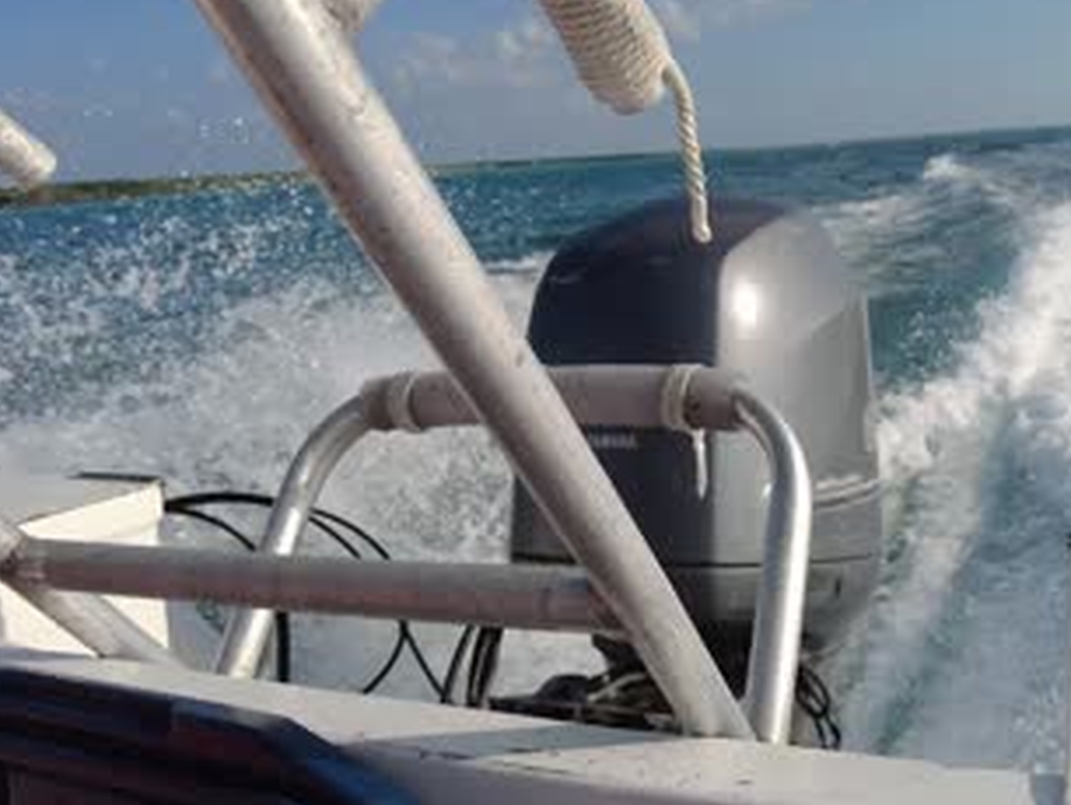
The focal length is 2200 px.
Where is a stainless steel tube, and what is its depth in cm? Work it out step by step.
Position in the image: (330, 582)
Opposite edges: (15, 568), (610, 610)
Apparent size = sqrt((610 - 15)^2 + (610 - 568)^2) = 596 px
Physical size ≈ 57.6 cm
Depth = focal length * physical size / apparent size = 2200 * 57.6 / 596 = 212.6 cm
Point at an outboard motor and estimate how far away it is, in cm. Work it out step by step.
Position in the image: (726, 477)
Opposite edges: (673, 204), (806, 663)
Apparent size = sqrt((806 - 673)^2 + (663 - 204)^2) = 478 px
Physical size ≈ 74.3 cm
Depth = focal length * physical size / apparent size = 2200 * 74.3 / 478 = 342.0 cm
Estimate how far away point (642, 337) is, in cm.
341.7
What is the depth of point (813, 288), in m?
3.54
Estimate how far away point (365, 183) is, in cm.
169.2
